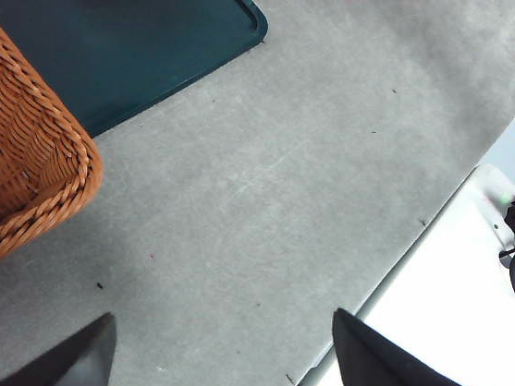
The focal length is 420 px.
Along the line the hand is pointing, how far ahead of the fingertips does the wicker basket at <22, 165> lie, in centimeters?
Close to 18.1 centimeters.
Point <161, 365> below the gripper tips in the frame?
Yes.
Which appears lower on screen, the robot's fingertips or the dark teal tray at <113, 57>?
In the image, the robot's fingertips appear lower than the dark teal tray at <113, 57>.
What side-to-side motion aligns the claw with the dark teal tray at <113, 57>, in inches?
Roughly 3.8 inches left for the dark teal tray at <113, 57>.
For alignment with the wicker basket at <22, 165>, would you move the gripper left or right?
Left for the wicker basket at <22, 165>.
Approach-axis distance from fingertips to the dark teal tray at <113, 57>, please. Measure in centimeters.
Close to 28.1 centimeters.
